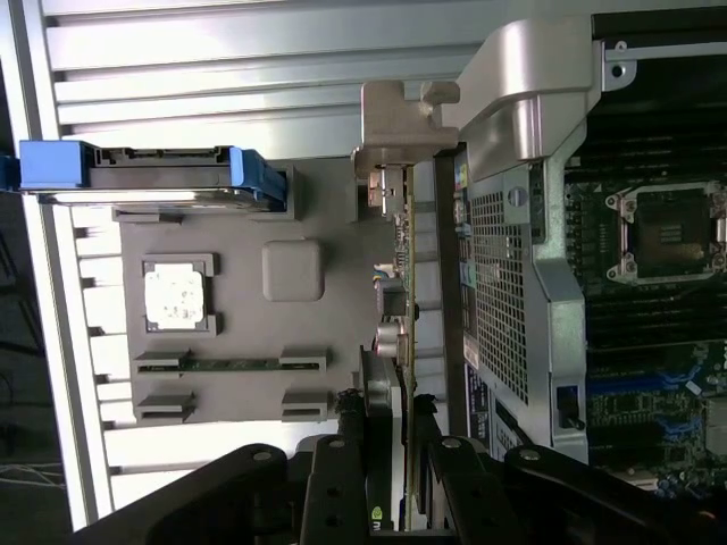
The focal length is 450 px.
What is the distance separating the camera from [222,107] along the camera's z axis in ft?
1.133

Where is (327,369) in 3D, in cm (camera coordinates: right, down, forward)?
(-2.8, 7.4, 36.3)

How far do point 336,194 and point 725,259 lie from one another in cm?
30.5

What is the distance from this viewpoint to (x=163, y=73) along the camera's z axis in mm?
342

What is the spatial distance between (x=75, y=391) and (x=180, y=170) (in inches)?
10.65

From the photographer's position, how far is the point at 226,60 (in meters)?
0.342

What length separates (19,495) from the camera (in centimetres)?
126.6

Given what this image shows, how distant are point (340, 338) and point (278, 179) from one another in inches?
5.56

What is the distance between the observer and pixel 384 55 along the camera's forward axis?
342 millimetres

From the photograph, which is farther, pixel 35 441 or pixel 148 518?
pixel 35 441

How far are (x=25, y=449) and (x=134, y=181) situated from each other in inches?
56.99

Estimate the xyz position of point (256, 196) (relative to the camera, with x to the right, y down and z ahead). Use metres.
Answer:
(-0.053, -0.041, 0.223)

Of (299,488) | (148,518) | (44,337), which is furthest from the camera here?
(44,337)

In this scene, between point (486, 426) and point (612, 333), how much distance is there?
122 mm

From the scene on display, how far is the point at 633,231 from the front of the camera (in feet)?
1.118

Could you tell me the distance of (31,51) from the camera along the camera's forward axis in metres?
0.341

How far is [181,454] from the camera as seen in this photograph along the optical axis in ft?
1.225

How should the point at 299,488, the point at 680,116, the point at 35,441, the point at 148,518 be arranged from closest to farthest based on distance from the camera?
the point at 148,518
the point at 299,488
the point at 680,116
the point at 35,441

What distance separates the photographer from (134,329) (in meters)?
0.352

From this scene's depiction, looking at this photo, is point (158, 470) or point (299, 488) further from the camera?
point (158, 470)

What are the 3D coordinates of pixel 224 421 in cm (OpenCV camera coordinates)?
(-11.3, 11.8, 36.5)

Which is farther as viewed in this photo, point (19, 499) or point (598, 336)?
point (19, 499)

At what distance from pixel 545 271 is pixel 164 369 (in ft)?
0.908
